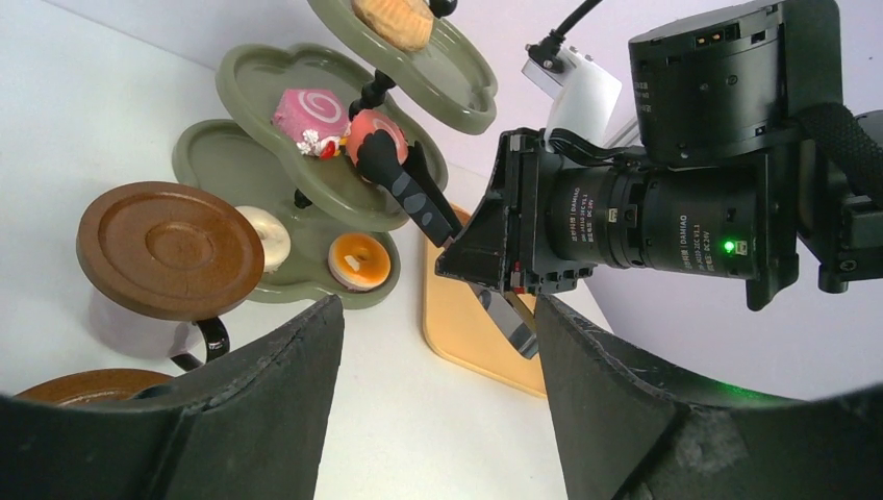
Operator: xyz of the pink swirl cake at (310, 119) relative to the camera, in cm, axes x right, y down, z forward.
Robot: (-11.1, -11.0, 37.1)
